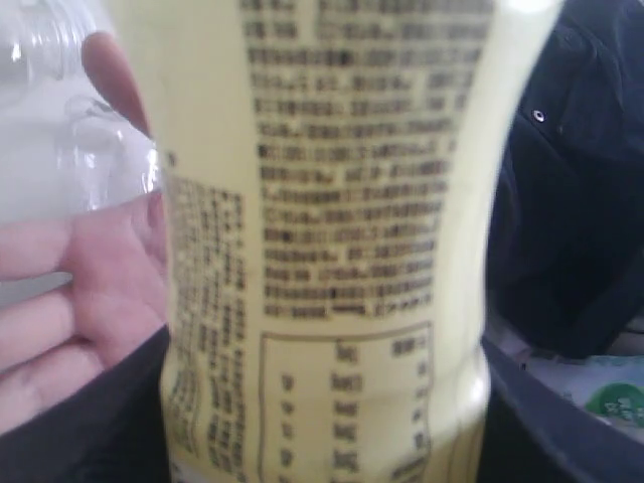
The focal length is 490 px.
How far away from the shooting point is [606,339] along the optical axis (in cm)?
48.4

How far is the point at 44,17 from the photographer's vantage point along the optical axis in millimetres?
238

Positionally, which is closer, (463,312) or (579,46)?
(463,312)

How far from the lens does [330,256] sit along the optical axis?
6.4cm

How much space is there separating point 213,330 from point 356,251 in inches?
0.97

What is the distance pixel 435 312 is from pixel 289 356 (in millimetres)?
22

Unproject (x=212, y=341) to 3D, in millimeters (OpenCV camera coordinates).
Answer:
(-16, 18, 72)

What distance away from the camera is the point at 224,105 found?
6.2cm

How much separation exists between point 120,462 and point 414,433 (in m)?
0.043

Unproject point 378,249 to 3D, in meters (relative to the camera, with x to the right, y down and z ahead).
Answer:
(0.008, 0.004, 0.065)

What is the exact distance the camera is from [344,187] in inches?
2.46

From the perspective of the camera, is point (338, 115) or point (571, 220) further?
point (571, 220)

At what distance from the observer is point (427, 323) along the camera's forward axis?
0.235 ft

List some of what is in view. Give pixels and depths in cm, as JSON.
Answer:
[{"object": "yellow bottle", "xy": [342, 253], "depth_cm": 6.4}]

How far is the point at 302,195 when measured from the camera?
0.063m

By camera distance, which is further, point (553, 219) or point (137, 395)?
point (553, 219)

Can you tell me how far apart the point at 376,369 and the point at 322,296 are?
1.4 centimetres

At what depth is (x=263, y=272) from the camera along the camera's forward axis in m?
0.066
